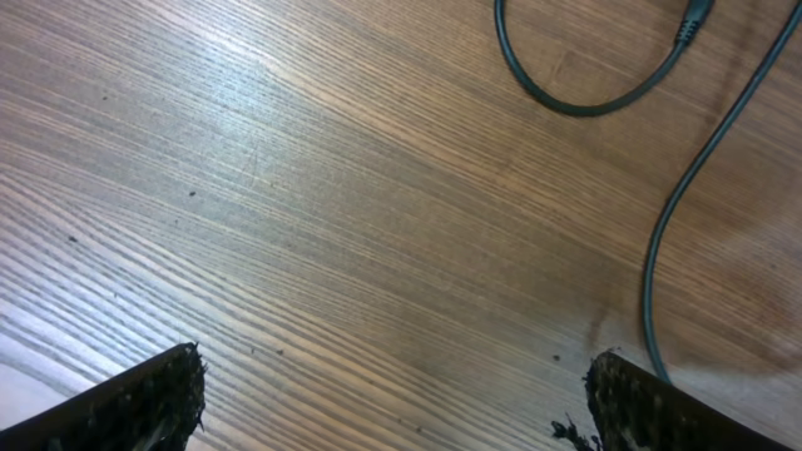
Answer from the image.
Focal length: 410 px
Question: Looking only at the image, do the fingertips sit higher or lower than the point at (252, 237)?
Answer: lower

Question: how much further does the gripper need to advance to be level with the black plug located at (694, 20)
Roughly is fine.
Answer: 21 centimeters

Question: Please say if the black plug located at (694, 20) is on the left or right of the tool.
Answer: right

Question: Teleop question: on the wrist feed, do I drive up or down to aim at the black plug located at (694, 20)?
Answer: up

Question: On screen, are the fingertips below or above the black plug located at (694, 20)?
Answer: below

